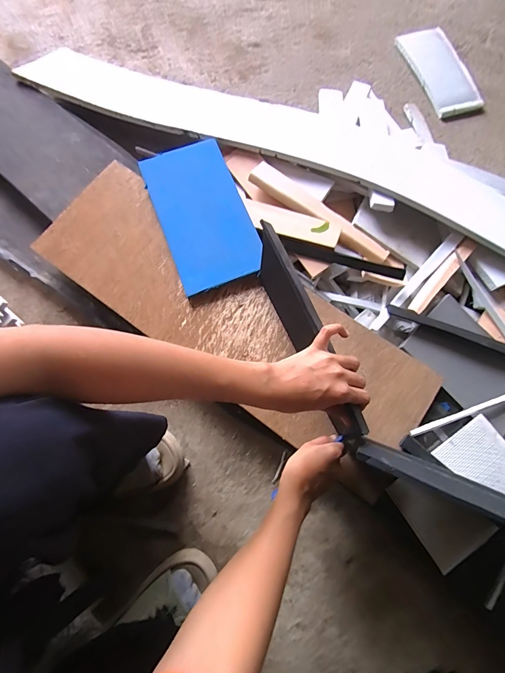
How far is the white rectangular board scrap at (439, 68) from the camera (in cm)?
83.2
